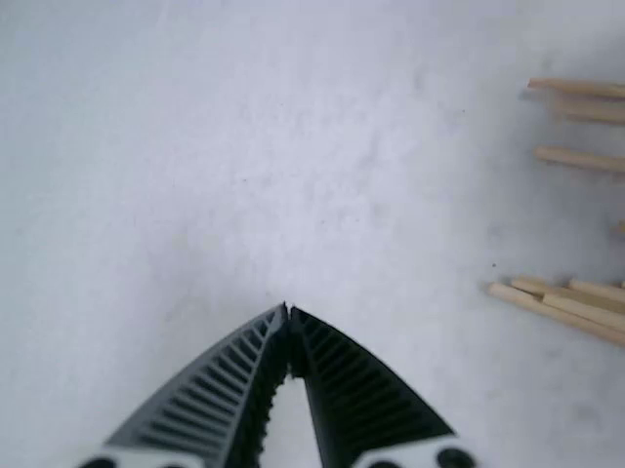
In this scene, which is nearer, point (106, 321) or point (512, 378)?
point (512, 378)

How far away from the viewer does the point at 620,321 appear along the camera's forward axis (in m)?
0.146

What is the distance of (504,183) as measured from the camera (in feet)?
0.557

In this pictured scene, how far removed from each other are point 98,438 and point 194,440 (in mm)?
127

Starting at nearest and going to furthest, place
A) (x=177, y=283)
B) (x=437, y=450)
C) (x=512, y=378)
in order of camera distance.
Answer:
(x=437, y=450) < (x=512, y=378) < (x=177, y=283)

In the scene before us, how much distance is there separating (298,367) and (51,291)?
0.490 feet

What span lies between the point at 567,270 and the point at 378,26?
0.132 meters

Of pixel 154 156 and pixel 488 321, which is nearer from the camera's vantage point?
pixel 488 321

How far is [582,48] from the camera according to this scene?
0.177 meters

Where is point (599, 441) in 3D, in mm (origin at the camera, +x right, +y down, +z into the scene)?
(93, 67, 139)

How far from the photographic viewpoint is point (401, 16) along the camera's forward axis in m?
0.204

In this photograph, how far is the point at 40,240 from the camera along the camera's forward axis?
22.1 cm

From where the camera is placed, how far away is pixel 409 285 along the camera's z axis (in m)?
0.168

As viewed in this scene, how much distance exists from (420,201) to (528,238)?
4.1cm

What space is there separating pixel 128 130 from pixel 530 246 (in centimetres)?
19.1

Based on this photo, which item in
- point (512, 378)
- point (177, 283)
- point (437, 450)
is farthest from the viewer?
point (177, 283)

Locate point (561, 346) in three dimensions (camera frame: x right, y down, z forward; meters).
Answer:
(0.087, 0.040, 0.149)

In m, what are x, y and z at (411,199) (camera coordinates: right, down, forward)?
(0.044, -0.012, 0.177)

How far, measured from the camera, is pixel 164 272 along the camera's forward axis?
0.646 feet

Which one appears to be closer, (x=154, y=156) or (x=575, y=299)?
(x=575, y=299)

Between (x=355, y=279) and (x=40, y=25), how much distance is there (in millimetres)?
251

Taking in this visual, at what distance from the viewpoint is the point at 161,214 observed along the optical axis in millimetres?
206

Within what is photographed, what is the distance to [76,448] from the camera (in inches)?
7.19
